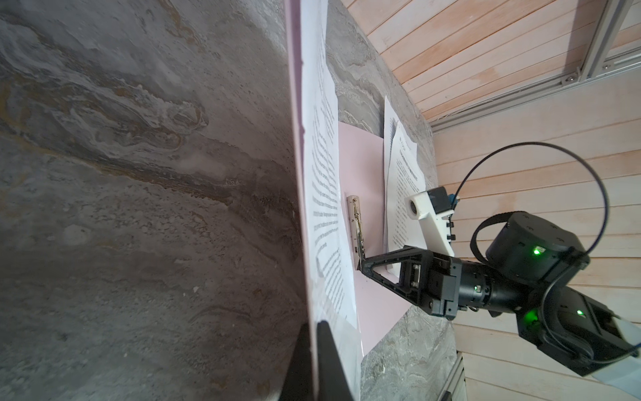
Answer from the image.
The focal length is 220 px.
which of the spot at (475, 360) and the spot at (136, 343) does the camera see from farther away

That's the spot at (475, 360).

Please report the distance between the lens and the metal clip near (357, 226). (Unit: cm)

32.8 cm or so.

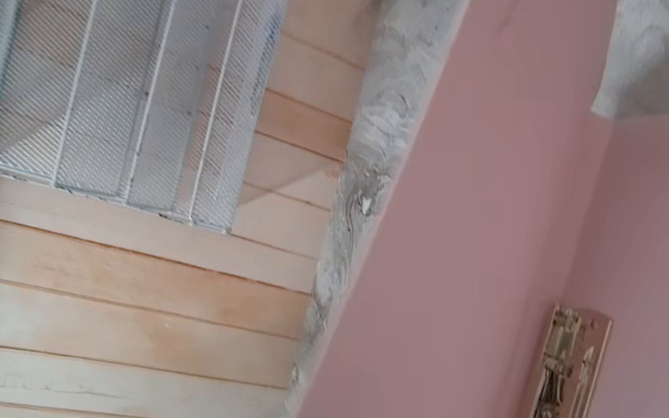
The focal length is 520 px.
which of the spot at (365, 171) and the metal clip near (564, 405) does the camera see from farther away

That's the spot at (365, 171).

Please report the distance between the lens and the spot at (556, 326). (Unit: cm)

29.4 cm or so.

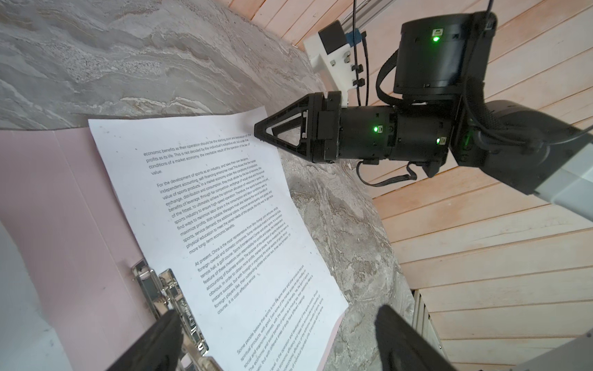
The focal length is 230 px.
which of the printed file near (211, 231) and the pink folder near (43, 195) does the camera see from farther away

That's the printed file.

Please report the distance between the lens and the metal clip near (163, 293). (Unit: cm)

16.7 cm or so.

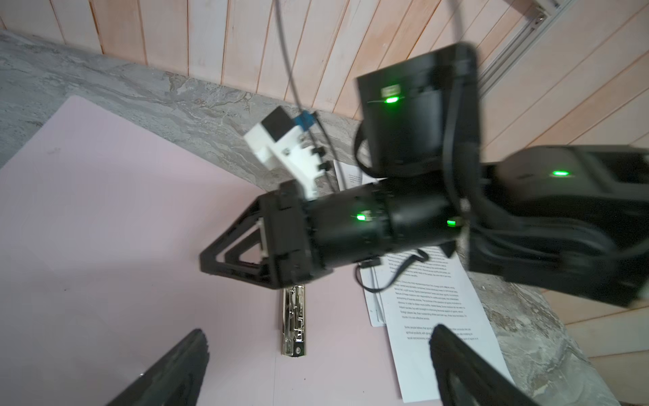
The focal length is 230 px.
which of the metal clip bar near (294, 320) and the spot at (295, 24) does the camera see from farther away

That's the spot at (295, 24).

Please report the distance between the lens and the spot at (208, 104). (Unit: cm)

42.4 cm or so.

